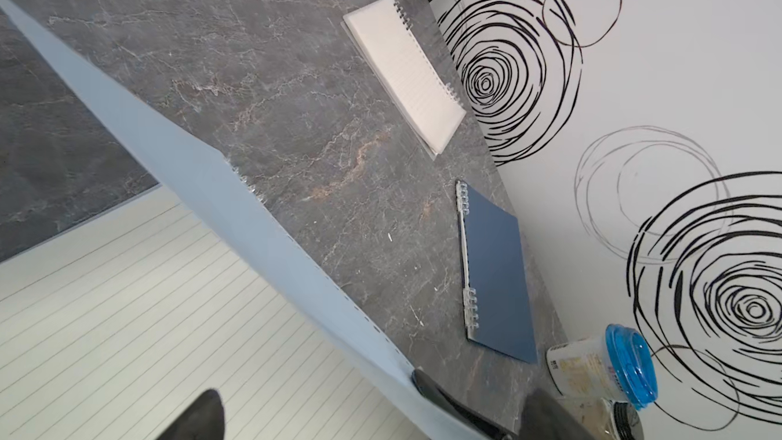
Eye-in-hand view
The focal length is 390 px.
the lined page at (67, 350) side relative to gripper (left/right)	Left.
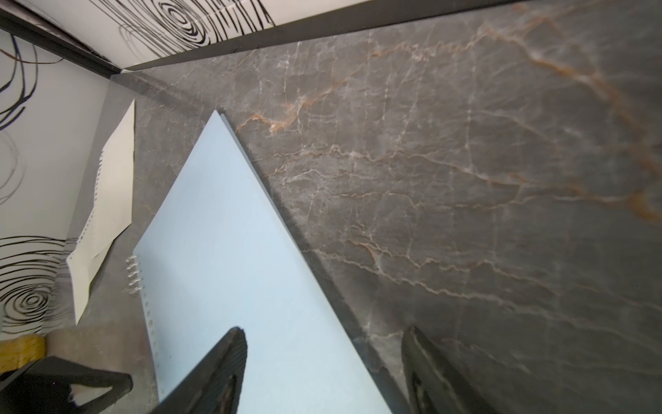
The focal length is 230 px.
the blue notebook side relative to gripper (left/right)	Left.
